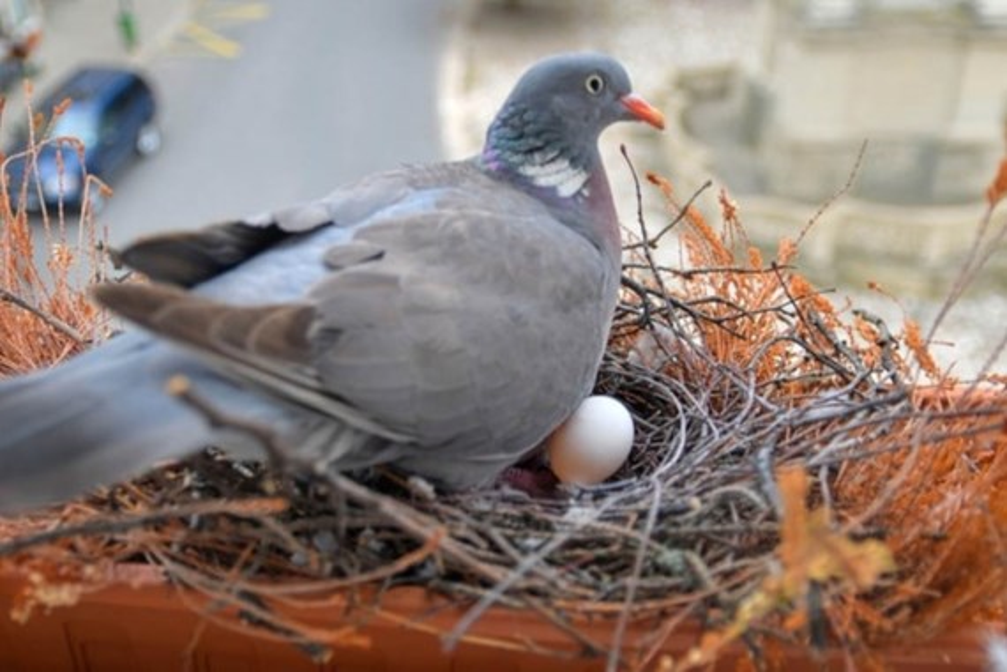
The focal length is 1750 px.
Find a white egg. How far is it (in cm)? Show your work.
Position in the image: (590, 441)
Opposite edges: (559, 478), (622, 405)
Size in the image = sqrt((622 - 559)^2 + (478 - 405)^2) = 96 px
Actual size: about 3.6 cm
Depth = focal length * actual size / size in the image = 1750 * 3.6 / 96 = 65.6 cm
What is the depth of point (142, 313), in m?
0.519
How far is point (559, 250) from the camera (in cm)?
62.7
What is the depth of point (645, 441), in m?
0.687
